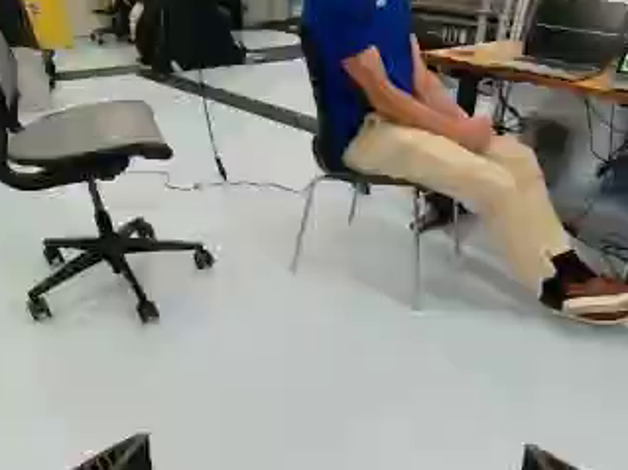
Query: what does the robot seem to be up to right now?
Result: it seems to be looking across a room without handling anything.
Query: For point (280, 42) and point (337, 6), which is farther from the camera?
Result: point (280, 42)
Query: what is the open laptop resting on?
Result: a wooden-topped table
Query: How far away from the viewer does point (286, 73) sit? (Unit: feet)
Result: 17.8
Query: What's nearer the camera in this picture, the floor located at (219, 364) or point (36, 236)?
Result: floor located at (219, 364)
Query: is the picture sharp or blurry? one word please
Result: blurry
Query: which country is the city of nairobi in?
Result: kenya
